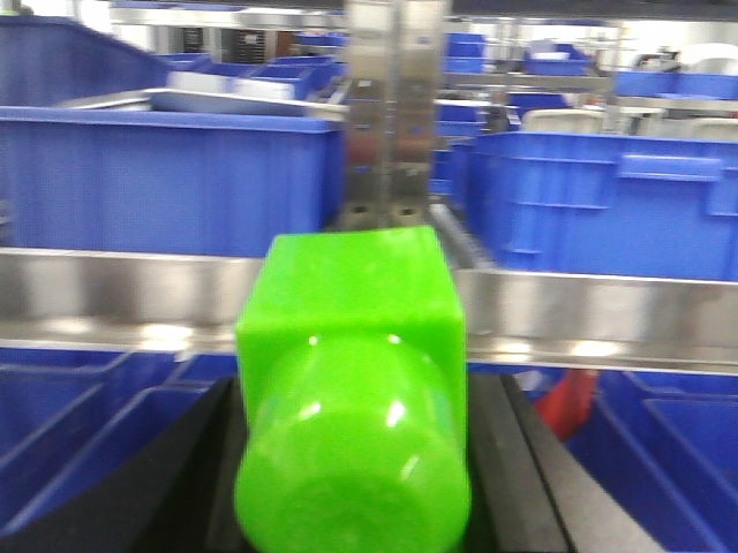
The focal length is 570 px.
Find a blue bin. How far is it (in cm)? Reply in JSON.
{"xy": [100, 179], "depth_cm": 60.6}
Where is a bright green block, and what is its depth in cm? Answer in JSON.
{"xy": [349, 331], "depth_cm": 8.5}
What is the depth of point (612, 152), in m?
0.599
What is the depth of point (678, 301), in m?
0.609
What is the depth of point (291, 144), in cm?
61.2
